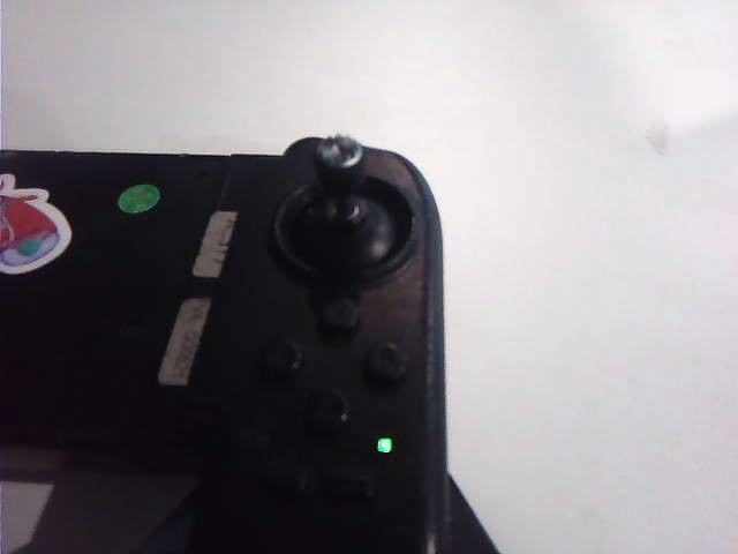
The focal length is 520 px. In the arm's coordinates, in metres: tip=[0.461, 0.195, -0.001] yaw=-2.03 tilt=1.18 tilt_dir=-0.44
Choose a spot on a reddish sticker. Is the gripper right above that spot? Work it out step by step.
Reddish sticker: at (35, 230)
Going straight down, the gripper lands at: (326, 479)
Offset right in the image ≈ -0.074 m
Offset up in the image ≈ 0.055 m
Image right, in the arm's axes = (cos(yaw), sin(yaw)) = (cos(-2.03), sin(-2.03)) = (-0.443, -0.896)
Image up, in the arm's axes = (-sin(yaw), cos(yaw)) = (0.896, -0.443)
Move = offset right × image right + offset up × image up = -0.074 × (-0.443, -0.896) + 0.055 × (0.896, -0.443) = (0.082, 0.042) m
Goal = tip + move = (0.461, 0.195) + (0.082, 0.042) = (0.543, 0.237) m
Distance to move = √(0.082² + 0.042²) = 0.092 m
Lined up (within 0.02 m)? 0.092 ≥ 0.02, so no
